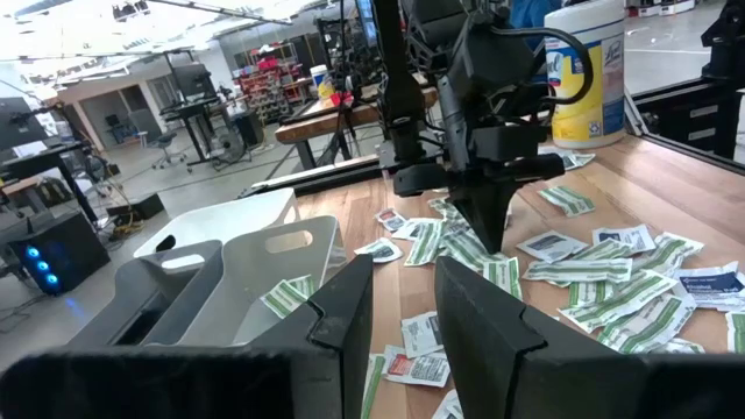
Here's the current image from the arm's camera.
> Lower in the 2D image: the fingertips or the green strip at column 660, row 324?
The green strip at column 660, row 324
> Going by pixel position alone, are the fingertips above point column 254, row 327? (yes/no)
Yes
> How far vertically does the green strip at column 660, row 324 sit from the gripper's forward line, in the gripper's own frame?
118 mm down
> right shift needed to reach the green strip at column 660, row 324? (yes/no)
Yes
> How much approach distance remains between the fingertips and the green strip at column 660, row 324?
140 mm
